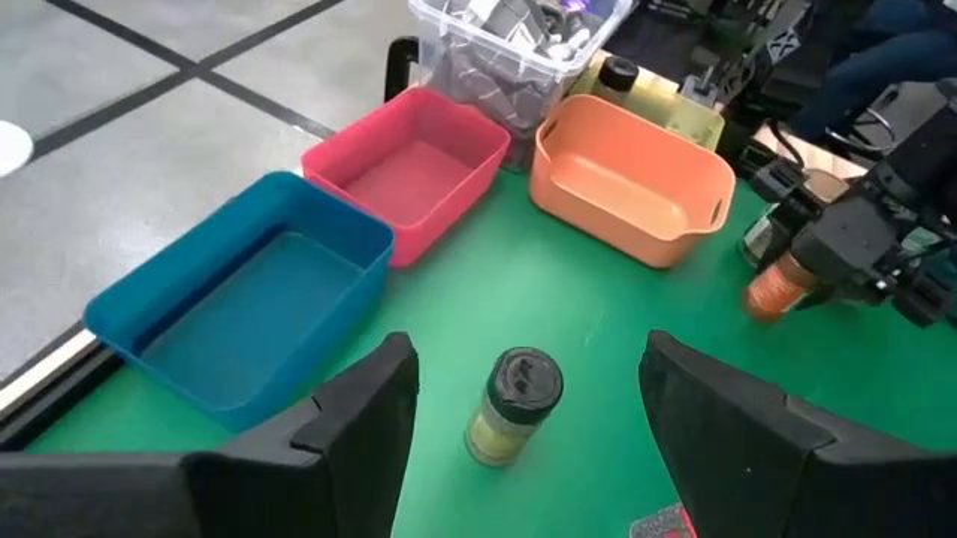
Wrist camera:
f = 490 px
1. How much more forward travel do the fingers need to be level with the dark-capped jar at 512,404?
~147 mm.
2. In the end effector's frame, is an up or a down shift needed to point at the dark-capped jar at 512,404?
Down.
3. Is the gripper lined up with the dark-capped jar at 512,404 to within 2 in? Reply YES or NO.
NO.
